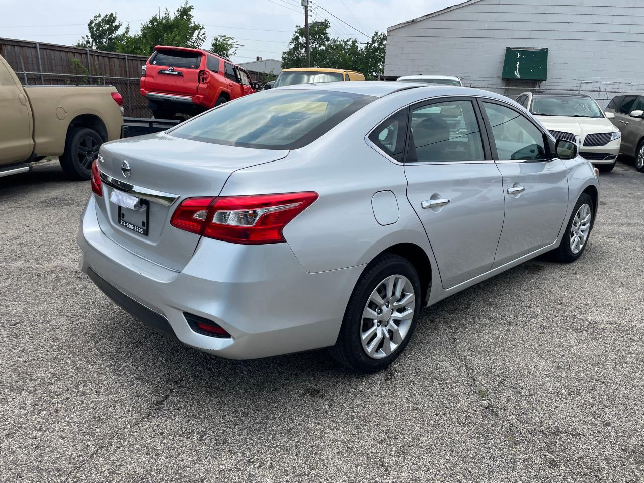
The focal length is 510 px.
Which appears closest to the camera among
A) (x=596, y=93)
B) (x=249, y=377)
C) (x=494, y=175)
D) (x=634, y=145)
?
(x=249, y=377)

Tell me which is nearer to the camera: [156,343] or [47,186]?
[156,343]

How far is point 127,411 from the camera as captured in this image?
2486 millimetres

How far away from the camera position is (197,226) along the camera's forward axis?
2270mm

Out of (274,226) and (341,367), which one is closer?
(274,226)

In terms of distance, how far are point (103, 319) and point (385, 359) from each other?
1.88m

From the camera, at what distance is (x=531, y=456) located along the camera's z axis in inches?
90.4

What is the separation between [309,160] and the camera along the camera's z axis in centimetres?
246

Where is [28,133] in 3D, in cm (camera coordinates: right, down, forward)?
(-371, -137, 649)

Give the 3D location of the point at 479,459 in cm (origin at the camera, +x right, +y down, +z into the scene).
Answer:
(69, 96, 227)

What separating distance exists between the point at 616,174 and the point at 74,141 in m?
10.4

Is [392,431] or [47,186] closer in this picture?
[392,431]

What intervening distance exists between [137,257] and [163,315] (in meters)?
0.36

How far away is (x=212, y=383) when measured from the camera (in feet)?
9.04

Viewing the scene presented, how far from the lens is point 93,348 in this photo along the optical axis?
304cm

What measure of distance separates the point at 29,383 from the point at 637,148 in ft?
40.9

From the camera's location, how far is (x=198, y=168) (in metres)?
2.33

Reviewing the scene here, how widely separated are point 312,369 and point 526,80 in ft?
70.2

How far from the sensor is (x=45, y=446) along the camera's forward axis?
7.35ft

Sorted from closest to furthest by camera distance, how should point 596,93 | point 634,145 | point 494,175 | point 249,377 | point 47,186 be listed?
point 249,377 → point 494,175 → point 47,186 → point 634,145 → point 596,93

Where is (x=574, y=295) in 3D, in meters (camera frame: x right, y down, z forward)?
(2.05, 0.44, 4.16)

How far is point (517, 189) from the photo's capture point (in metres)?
3.65

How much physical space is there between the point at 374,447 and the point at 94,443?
48.9 inches
